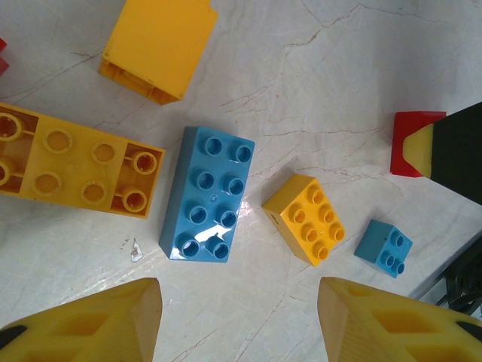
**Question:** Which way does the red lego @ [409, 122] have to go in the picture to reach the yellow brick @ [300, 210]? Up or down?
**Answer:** down

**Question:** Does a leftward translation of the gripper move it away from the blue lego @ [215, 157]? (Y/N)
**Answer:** N

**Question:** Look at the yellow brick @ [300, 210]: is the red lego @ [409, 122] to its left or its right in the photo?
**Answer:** right

